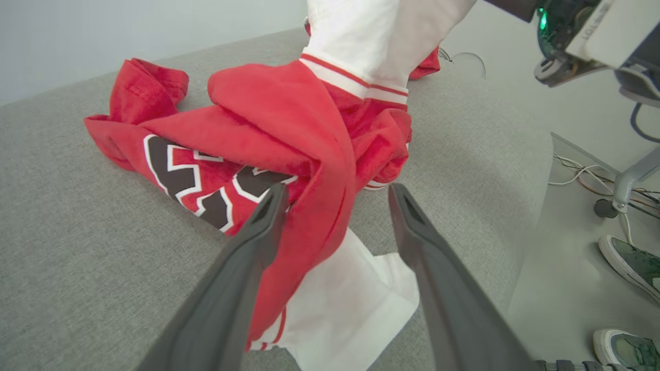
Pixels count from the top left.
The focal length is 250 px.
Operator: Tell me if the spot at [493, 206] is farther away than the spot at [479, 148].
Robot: No.
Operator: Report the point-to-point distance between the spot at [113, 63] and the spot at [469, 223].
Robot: Roughly 55.0 cm.
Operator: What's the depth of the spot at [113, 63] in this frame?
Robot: Roughly 39.4 cm.
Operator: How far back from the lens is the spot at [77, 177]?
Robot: Roughly 17.3 cm.
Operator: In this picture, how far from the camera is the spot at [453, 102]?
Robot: Roughly 35.7 cm.
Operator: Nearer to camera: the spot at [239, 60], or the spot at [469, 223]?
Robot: The spot at [469, 223].
